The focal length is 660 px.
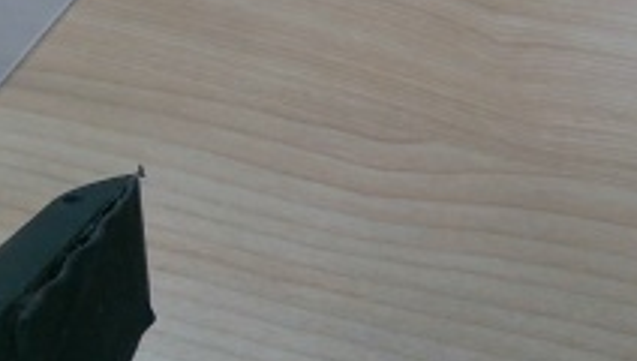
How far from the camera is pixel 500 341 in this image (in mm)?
146

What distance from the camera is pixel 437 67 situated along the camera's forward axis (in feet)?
0.65

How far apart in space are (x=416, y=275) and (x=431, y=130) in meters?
0.05

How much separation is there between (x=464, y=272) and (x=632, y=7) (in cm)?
12.5

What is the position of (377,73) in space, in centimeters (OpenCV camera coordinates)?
(1.8, -3.2, 19.5)

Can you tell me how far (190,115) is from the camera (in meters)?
0.18

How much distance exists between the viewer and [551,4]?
0.714 ft

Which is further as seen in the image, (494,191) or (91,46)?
(91,46)

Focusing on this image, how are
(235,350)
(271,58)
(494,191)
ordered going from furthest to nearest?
(271,58) > (494,191) > (235,350)

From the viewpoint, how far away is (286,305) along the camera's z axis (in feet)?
0.49

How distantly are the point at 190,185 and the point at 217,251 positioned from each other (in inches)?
0.84

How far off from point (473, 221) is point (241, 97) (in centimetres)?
7.4

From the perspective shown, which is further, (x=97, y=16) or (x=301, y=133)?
(x=97, y=16)

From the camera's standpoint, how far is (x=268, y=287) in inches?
6.02

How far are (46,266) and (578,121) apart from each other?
0.16m

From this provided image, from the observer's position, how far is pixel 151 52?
19.9cm

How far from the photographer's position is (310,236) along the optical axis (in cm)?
16.2

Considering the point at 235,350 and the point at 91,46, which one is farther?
the point at 91,46

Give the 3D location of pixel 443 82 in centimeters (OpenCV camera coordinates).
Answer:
(3.8, -2.9, 19.4)

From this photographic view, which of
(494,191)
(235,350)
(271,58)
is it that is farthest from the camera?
(271,58)

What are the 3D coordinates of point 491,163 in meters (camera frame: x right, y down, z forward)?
(0.047, -0.005, 0.176)

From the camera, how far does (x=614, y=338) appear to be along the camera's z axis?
14.7 cm

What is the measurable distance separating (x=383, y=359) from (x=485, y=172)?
0.197ft
